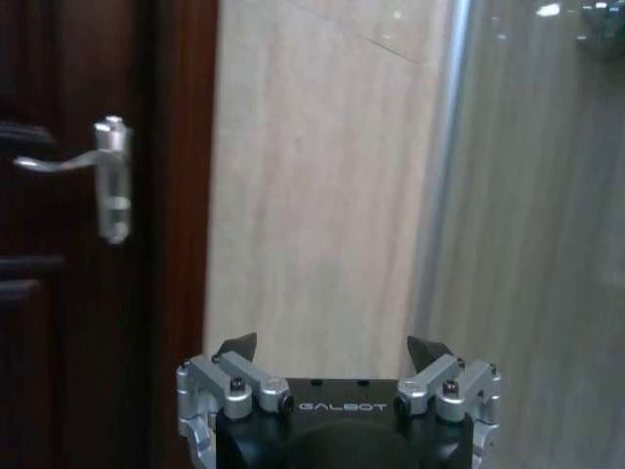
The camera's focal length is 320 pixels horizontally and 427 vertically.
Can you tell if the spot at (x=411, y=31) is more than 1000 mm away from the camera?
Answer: no
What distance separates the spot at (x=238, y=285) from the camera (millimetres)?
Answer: 518 mm
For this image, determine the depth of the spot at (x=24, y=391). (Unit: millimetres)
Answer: 463 mm
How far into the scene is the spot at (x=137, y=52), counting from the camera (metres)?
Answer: 0.465 m
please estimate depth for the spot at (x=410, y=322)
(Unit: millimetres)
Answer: 701 mm
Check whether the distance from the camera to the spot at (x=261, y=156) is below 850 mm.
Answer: yes
